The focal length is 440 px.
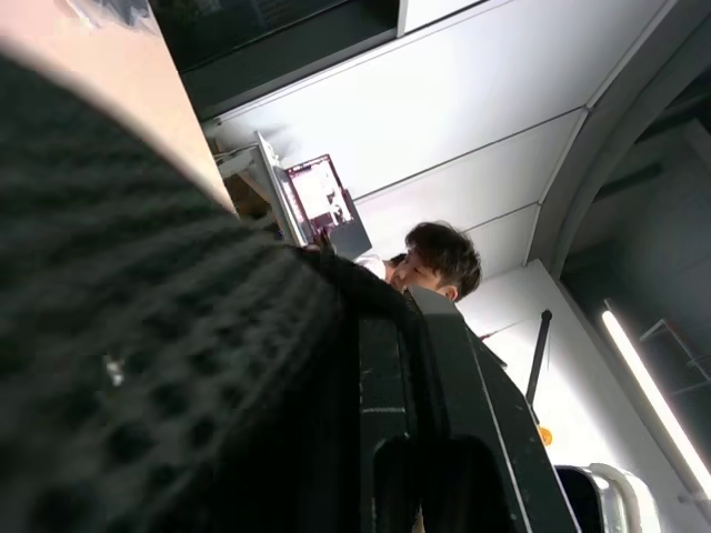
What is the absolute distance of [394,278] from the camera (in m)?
1.011

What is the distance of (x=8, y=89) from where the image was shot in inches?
2.55

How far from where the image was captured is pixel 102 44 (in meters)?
0.444

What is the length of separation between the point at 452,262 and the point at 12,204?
3.132ft

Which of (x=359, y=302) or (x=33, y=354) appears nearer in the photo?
(x=33, y=354)

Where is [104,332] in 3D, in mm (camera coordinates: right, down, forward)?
(-36, 9, 61)

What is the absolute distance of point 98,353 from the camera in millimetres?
59

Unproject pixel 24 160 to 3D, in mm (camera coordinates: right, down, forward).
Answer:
(-48, -15, 62)

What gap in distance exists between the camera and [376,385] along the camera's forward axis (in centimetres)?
6.1

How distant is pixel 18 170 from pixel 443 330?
0.218 ft

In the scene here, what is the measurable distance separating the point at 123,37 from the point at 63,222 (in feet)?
1.886

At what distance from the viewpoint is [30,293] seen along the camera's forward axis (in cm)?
5.6

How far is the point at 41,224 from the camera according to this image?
6.0 cm

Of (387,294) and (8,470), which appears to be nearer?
(8,470)

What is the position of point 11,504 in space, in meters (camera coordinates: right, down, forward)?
(-0.038, 0.026, 0.047)

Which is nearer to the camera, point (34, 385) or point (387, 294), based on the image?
point (34, 385)

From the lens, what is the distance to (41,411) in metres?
0.051

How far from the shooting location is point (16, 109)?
64 millimetres

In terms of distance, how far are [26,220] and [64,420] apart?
0.028 m
